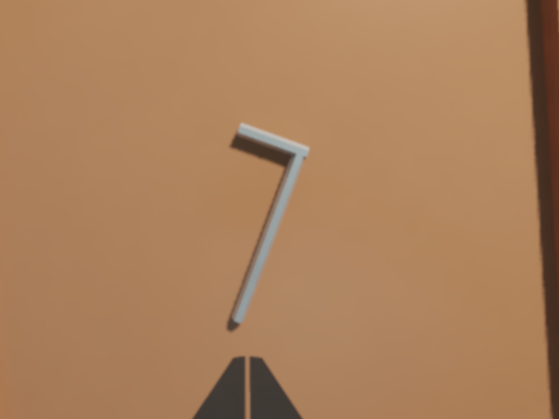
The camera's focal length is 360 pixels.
left or right to line up w/ the tray near 169,208? Reply in plain English. Left, I think.
how much to move the arm left or right and up or down so it lines up with the hex key near 276,210
Reply in plain English. It needs 1 centimeter right and 3 centimeters up.
If the gripper moves 10 centimeters in the direction it points, is it still short of the hex key near 276,210, or not? Yes or no? no
Quick one: lateral offset from the jaws to the spot at 454,290? Reply in plain English. My estimate is 10 centimeters right.
How far should I advance the hand so its fingertips are level with the tray near 169,208? Reply in plain English. Estimated 7 centimeters.
